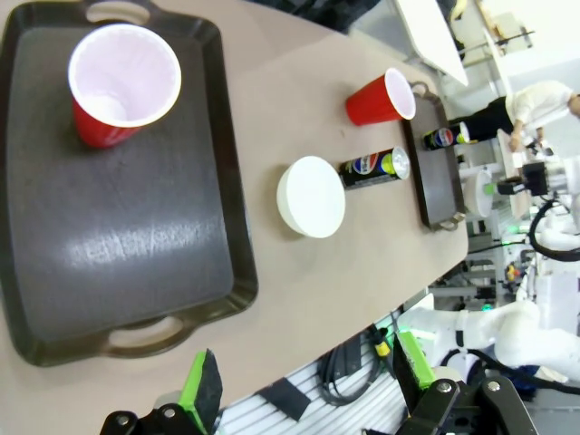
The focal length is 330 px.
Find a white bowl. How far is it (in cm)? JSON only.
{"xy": [311, 190], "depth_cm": 44.5}
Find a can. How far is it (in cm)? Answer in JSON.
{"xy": [390, 165], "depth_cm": 47.7}
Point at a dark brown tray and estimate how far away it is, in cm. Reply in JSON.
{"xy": [436, 169], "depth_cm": 86.0}
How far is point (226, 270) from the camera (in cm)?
39.4
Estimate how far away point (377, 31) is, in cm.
250.5
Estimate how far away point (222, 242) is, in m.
0.396
